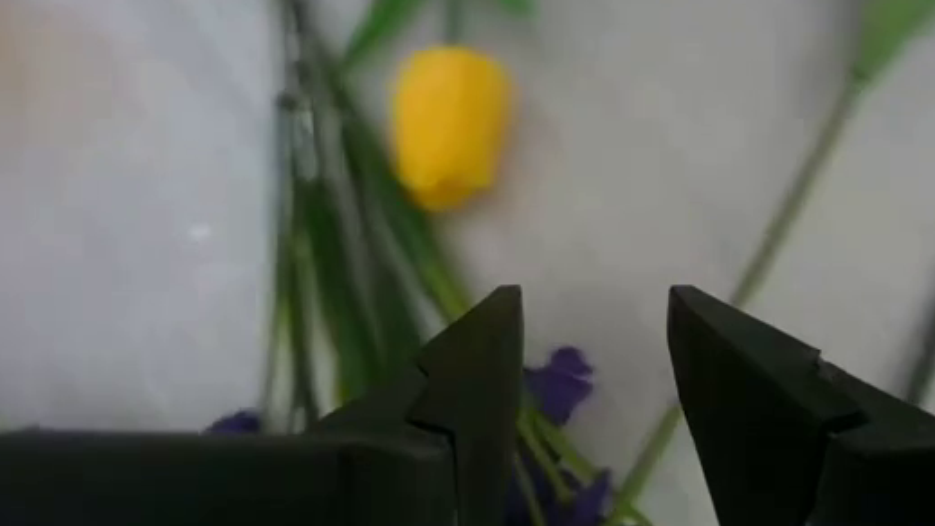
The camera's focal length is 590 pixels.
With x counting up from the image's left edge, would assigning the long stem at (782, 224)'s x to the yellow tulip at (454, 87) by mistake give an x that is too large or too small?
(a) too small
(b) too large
b
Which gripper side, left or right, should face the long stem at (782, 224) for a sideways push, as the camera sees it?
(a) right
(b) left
a
